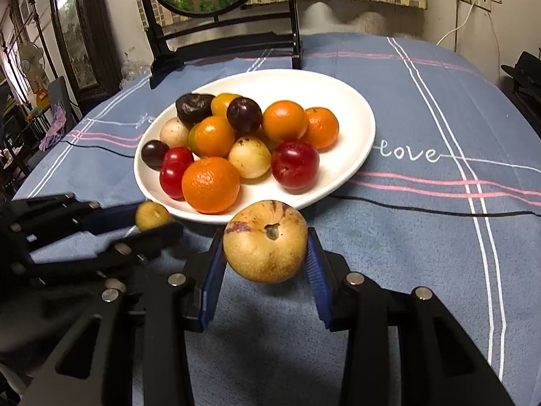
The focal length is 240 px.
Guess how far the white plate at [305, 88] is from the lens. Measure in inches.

11.6in

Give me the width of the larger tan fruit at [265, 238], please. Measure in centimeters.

3.8cm

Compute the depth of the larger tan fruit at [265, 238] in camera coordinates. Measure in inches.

3.9in

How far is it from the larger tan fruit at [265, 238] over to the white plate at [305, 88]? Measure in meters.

0.249m

